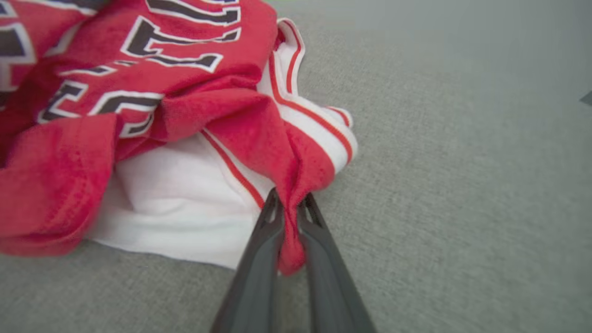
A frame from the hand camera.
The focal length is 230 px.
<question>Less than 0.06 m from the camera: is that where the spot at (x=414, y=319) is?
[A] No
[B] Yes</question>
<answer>[A]</answer>
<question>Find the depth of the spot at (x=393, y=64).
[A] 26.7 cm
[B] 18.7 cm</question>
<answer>[B]</answer>
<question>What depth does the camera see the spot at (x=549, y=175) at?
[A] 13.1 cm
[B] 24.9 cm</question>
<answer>[A]</answer>
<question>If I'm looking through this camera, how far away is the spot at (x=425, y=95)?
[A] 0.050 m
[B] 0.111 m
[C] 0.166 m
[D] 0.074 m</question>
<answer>[C]</answer>
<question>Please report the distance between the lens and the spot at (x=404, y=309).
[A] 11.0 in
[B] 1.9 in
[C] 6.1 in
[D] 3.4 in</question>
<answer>[D]</answer>
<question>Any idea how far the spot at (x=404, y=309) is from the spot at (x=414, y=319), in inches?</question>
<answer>0.2 in.</answer>
